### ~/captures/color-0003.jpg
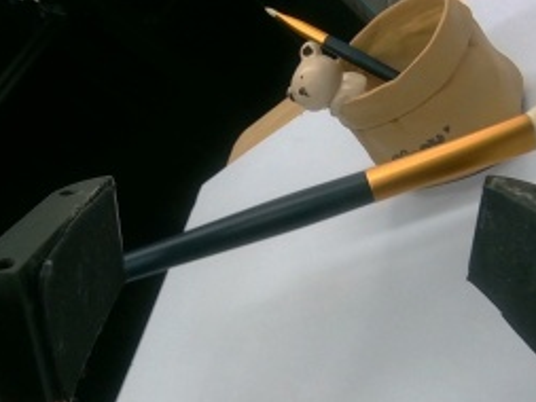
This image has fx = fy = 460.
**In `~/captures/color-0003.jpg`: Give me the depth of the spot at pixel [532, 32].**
It's about 0.268 m away.

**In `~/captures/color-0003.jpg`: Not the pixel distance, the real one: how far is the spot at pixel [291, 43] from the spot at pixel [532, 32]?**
The distance is about 1.179 m.

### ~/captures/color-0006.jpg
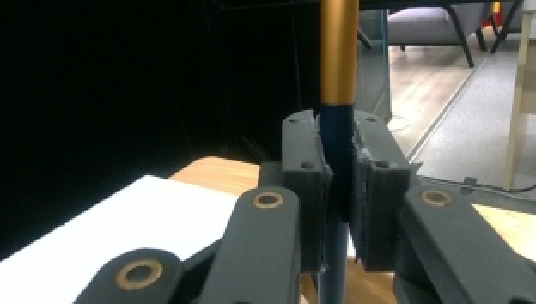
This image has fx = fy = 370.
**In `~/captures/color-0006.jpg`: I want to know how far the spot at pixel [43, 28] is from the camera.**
1.033 m or so.

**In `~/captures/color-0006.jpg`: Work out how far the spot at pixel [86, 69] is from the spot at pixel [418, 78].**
My estimate is 2.502 m.

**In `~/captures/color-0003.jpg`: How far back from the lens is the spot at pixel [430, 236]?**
0.246 m.

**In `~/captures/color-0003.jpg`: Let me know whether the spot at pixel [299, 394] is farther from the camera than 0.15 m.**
yes

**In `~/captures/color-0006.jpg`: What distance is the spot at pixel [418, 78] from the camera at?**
It's roughly 2.906 m from the lens.

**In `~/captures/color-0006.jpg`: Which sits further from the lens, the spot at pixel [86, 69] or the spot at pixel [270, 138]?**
the spot at pixel [270, 138]

